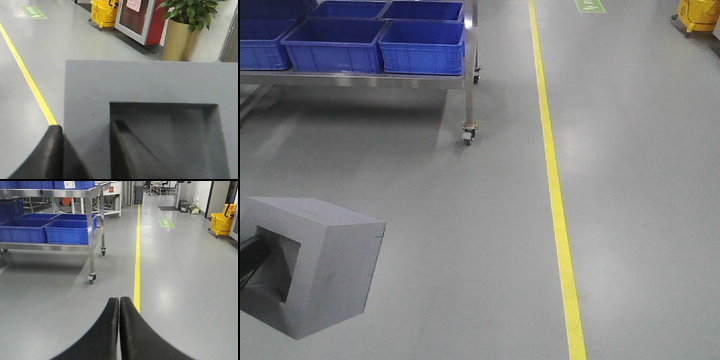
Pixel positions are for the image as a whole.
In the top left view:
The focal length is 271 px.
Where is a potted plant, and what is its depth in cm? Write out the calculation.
Pixel: (189, 7)
Opposite edges: (158, 5), (210, 21)
Apparent size = sqrt((210 - 158)^2 + (21 - 5)^2) = 54 px
Real size ≈ 50.1 cm
Distance = focal length * real size / apparent size = 271 * 50.1 / 54 = 251.4 cm
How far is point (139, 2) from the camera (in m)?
3.26
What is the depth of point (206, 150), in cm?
13.2
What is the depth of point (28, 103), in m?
2.02
